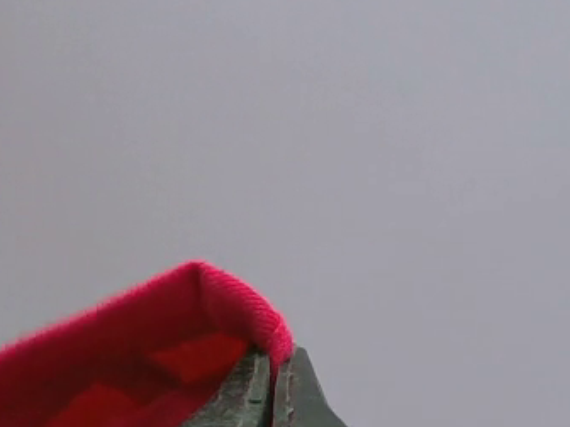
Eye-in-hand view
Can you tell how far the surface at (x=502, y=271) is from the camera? It's 494 millimetres away.
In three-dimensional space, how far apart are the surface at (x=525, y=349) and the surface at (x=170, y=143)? Roughly 346 millimetres in a straight line.
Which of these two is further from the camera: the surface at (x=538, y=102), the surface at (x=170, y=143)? It's the surface at (x=170, y=143).
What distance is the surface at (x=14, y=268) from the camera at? That's 673 millimetres.
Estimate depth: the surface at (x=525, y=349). About 486 millimetres from the camera.
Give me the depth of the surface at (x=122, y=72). The surface at (x=122, y=72) sits about 623 millimetres away.
